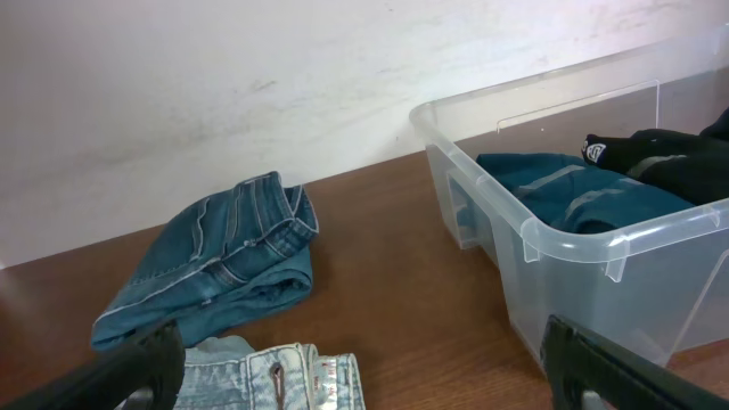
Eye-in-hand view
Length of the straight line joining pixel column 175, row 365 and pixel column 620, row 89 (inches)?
19.1 in
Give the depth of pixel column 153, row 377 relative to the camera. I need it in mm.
82 mm
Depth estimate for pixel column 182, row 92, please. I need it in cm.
53.7 cm
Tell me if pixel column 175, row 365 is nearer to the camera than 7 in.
Yes
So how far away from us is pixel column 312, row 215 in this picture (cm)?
43.2 cm
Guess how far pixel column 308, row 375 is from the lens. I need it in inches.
9.4 in
